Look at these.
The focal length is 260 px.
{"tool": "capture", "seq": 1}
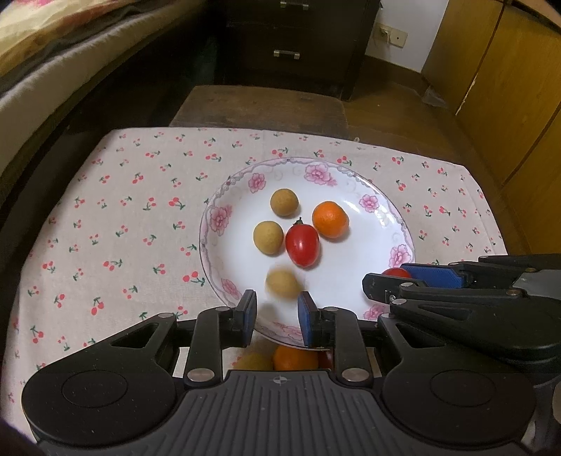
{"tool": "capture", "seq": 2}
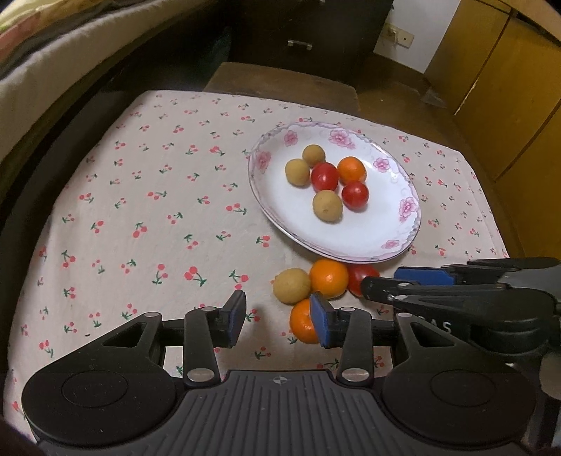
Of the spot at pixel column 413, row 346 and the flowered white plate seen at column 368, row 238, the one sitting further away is the flowered white plate seen at column 368, row 238.
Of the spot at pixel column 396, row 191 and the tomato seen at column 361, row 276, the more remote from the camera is the spot at pixel column 396, row 191.
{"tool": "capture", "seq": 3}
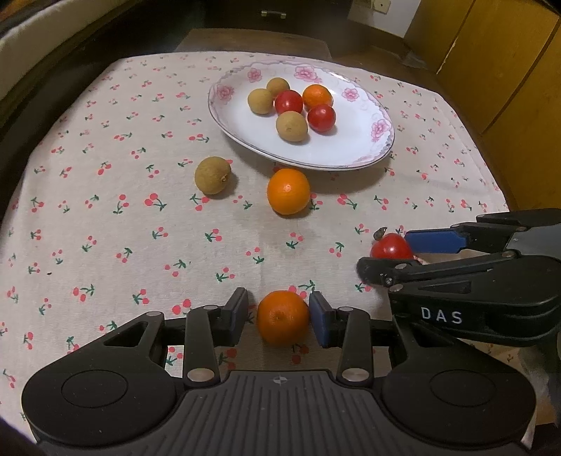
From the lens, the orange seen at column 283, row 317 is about 0.140 meters away.
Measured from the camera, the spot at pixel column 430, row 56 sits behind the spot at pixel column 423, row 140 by 0.581 meters.
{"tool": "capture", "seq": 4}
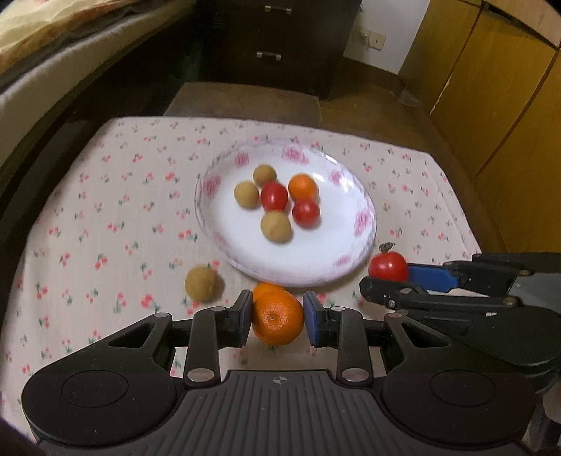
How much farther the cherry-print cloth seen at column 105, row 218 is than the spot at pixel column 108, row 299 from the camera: 0.043 meters.
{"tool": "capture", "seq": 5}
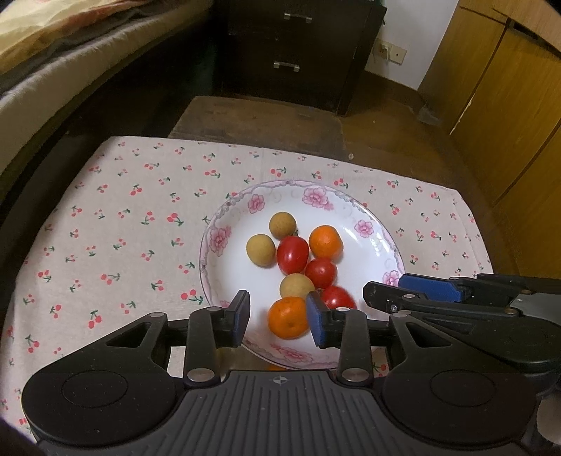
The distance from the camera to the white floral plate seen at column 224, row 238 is 0.237 meters.
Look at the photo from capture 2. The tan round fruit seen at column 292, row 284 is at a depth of 0.202 meters.
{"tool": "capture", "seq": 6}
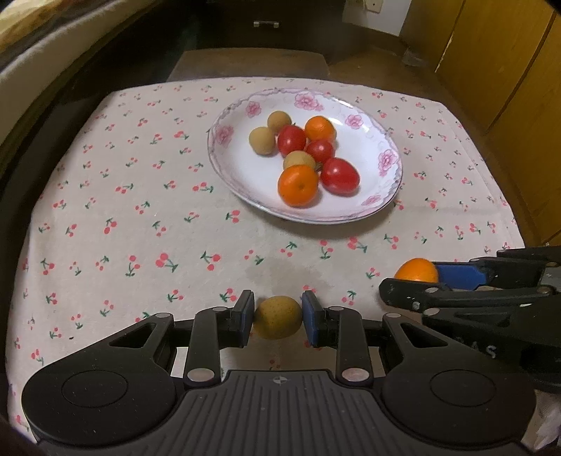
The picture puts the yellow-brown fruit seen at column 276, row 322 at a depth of 0.142 meters.
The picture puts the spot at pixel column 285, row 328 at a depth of 0.143 meters.
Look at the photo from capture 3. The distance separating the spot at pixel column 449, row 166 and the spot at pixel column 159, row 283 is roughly 0.349 meters.
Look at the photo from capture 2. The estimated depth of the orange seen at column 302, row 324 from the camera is 0.191 meters.
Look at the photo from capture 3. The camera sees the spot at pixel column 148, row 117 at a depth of 0.238 meters.
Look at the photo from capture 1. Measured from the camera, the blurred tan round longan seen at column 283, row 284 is 0.209 meters away.
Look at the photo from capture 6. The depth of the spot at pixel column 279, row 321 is 0.142 meters.
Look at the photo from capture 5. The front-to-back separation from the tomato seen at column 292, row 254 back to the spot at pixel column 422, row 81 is 0.876 meters.
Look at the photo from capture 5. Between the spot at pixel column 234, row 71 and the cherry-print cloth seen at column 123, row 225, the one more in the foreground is the cherry-print cloth seen at column 123, row 225.
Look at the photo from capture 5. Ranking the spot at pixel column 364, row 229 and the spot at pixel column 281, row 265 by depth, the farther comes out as the spot at pixel column 364, row 229.
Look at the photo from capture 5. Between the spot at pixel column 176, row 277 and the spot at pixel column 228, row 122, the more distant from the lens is the spot at pixel column 228, row 122.
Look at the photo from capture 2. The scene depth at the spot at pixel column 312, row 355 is 0.199 meters.
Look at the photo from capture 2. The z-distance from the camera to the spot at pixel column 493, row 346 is 0.073 meters.
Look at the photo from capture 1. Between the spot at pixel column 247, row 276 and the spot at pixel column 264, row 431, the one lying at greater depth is the spot at pixel column 247, row 276.
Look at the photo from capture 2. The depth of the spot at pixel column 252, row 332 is 0.200 meters.
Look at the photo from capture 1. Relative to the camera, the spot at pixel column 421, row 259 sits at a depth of 0.257 meters.
